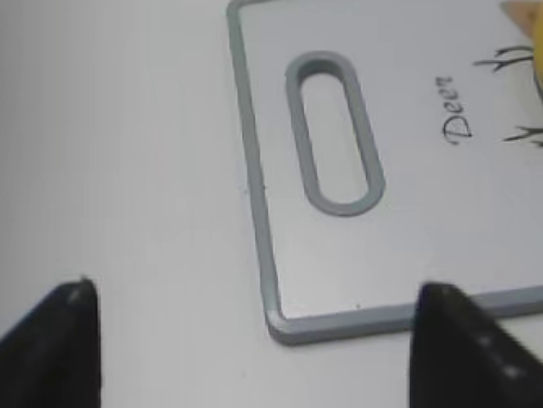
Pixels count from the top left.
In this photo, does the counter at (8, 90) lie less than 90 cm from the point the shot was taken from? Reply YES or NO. YES
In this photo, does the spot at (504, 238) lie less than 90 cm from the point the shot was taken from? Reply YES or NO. YES
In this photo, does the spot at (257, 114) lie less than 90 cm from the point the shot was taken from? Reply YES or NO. YES
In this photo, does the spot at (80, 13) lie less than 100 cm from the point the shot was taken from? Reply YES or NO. YES
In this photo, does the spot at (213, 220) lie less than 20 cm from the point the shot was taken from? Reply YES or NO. NO
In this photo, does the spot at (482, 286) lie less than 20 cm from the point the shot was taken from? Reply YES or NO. NO
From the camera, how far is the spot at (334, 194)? Along the camera's viewing axis, the spot at (334, 194) is 39.8 cm out.
